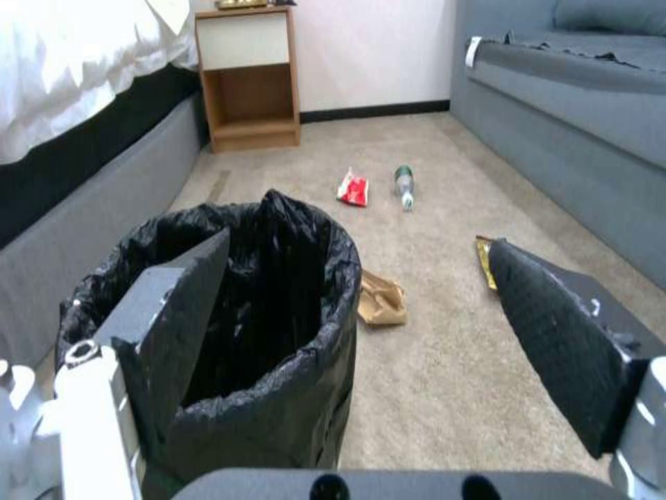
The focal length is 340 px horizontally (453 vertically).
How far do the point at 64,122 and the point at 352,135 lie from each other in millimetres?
1200

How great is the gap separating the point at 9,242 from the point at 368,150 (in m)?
1.186

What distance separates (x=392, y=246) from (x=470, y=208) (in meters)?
0.308

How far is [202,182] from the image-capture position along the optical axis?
129.9 cm

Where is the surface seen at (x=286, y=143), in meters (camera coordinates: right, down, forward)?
(-0.218, -0.375, 1.580)

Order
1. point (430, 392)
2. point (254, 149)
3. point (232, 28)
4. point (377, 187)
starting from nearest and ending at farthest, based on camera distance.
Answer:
point (430, 392)
point (377, 187)
point (232, 28)
point (254, 149)

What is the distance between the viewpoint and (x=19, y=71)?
55.9cm

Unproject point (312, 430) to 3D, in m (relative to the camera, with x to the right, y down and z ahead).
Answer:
(-0.015, 0.099, 0.249)

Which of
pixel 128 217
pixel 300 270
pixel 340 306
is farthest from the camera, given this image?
pixel 128 217

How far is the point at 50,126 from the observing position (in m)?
0.635

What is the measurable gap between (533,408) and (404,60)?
1561 mm

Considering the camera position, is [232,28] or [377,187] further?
[232,28]

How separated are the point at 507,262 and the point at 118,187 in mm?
991

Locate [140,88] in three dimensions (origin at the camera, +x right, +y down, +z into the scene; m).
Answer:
(-0.626, -0.394, 1.084)

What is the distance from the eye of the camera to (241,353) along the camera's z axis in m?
0.463

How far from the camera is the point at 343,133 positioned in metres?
1.686

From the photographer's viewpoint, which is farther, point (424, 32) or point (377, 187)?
point (424, 32)

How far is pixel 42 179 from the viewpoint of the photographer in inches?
26.06

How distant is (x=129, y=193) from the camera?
36.22 inches

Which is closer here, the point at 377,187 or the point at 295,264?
the point at 295,264

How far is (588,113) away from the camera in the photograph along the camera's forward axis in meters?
0.847

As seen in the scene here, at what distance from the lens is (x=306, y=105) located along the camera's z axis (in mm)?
1833

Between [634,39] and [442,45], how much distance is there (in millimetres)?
908
